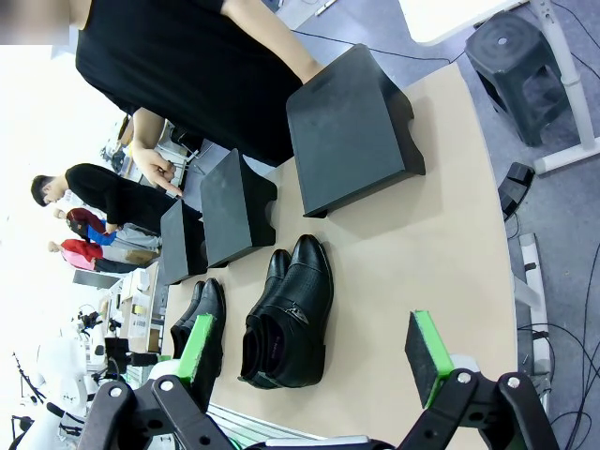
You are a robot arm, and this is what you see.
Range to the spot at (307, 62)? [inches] roughly 24.8 inches
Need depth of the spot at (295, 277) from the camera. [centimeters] roughly 58.9 centimeters
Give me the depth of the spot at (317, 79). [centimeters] roughly 59.1 centimeters
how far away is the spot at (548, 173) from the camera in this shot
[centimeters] roughly 107.0 centimeters
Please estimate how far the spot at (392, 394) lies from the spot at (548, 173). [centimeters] roughly 115.4 centimeters
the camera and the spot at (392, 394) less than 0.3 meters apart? no
